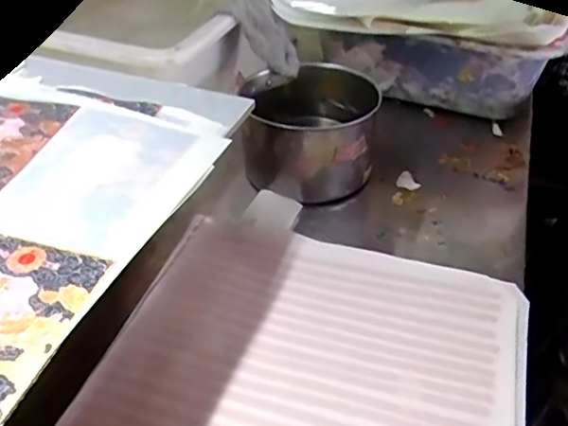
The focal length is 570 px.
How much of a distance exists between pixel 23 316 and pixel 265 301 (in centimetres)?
20.8

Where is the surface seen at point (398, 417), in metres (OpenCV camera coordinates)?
(0.075, 0.135, 0.377)

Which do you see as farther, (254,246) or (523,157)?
(523,157)

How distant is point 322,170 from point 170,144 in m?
0.18

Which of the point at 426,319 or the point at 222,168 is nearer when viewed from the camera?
the point at 426,319

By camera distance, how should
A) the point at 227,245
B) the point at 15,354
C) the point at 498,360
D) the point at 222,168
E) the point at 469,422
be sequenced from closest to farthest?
1. the point at 15,354
2. the point at 469,422
3. the point at 498,360
4. the point at 227,245
5. the point at 222,168

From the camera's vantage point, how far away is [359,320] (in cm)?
44.4

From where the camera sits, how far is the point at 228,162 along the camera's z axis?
63.2 centimetres

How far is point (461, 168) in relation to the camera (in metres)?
0.63

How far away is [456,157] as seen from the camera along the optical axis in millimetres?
645

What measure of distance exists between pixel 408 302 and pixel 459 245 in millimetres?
98

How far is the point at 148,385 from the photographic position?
0.39m

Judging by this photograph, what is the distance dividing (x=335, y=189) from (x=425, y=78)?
0.872 ft

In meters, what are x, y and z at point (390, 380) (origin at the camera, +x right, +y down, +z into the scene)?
(0.074, 0.117, 0.399)

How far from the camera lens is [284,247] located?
50.9 centimetres

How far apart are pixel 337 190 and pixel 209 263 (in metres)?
0.16

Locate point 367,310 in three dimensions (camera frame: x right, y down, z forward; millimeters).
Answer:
(66, 77, 454)

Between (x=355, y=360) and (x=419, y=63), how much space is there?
452 millimetres

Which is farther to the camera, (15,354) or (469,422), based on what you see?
(469,422)

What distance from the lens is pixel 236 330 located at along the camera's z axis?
0.43 meters

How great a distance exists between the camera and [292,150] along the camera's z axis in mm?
549

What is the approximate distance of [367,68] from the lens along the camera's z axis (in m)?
0.76

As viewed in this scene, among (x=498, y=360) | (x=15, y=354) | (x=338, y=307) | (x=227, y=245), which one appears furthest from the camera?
(x=227, y=245)
